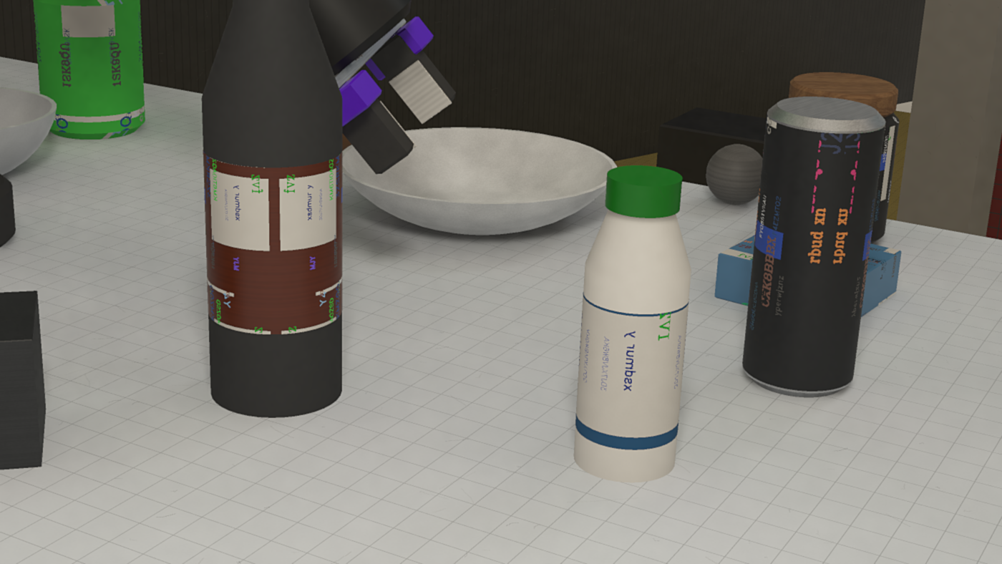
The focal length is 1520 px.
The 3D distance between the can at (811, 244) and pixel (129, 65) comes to 592 mm.
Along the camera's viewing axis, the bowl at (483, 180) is 1014 mm out.
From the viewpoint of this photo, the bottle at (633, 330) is 606 mm away.
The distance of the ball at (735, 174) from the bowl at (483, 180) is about 166 mm.
